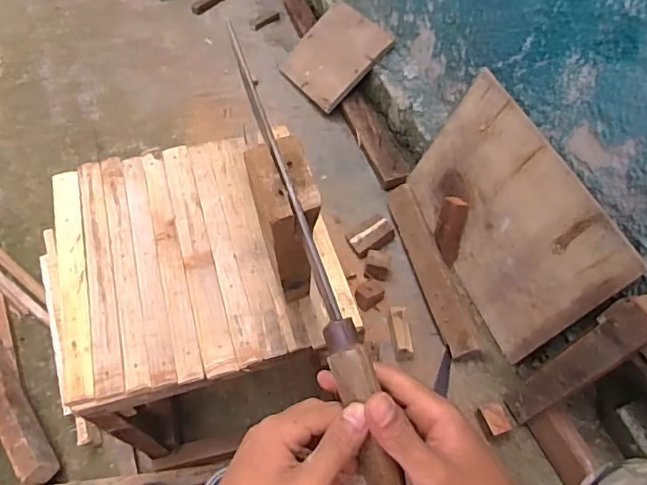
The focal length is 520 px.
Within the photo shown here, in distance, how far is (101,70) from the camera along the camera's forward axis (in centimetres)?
158.3

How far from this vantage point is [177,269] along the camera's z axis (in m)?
0.718

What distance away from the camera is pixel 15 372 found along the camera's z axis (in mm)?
1007

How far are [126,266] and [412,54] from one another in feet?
3.170

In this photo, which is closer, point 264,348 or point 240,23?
point 264,348

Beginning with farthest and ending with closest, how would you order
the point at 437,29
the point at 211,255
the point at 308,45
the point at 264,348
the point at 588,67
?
the point at 308,45 > the point at 437,29 > the point at 588,67 > the point at 211,255 > the point at 264,348

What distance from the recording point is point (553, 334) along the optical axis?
1013 millimetres

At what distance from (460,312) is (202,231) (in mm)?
584

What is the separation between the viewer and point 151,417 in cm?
87.5

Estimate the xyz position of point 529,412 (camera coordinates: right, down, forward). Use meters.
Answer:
(0.392, 0.326, 0.975)

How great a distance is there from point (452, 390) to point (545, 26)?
68.3 centimetres

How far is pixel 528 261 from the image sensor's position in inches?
41.32

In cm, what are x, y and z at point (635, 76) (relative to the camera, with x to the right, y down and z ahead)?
(45.4, -23.9, 78.3)

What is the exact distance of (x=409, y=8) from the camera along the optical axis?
1.322 meters

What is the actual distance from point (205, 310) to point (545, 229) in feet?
2.227

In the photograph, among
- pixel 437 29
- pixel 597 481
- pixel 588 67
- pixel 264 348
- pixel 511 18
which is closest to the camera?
pixel 597 481

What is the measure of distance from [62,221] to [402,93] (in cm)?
89.5

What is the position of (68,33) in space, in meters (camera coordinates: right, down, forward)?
(-0.800, -0.650, 1.678)

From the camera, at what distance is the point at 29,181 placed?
1332 millimetres

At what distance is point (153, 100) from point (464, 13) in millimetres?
858

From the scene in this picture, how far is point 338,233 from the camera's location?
1229 millimetres

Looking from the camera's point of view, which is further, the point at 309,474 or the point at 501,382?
the point at 501,382

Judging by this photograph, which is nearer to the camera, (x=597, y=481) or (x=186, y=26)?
(x=597, y=481)
